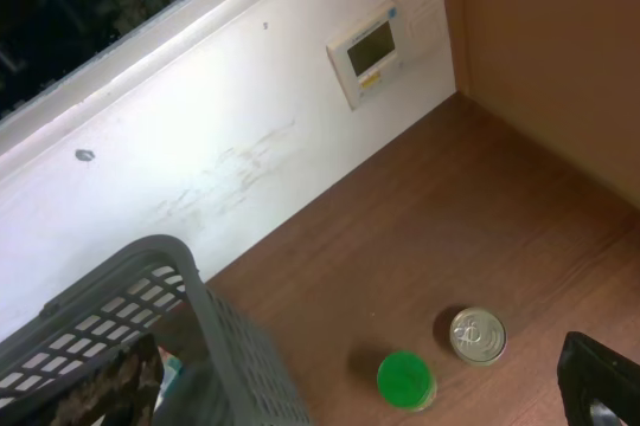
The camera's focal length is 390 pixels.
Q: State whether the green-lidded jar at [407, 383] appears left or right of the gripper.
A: right
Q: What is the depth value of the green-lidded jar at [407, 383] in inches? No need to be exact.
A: 19
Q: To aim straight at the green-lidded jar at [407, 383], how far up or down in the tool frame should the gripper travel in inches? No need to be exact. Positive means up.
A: -13
